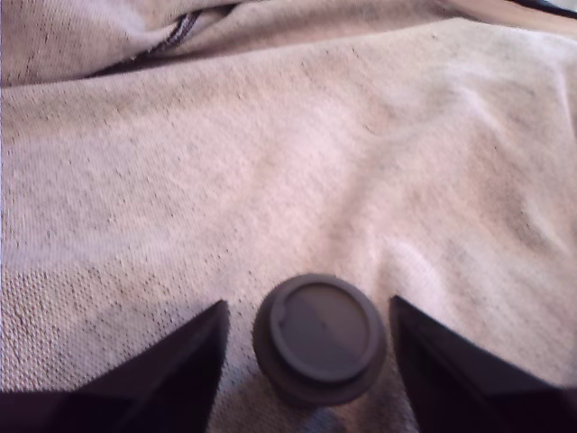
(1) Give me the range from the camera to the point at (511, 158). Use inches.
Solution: Roughly 8.1 inches
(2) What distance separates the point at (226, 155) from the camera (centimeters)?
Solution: Roughly 19.9 centimeters
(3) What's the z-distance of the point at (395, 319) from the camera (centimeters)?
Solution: Roughly 12.3 centimeters
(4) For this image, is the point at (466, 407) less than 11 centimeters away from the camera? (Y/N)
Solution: Y
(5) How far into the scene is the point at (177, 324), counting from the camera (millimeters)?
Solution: Roughly 139 millimeters
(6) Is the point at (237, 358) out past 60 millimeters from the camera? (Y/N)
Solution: Y
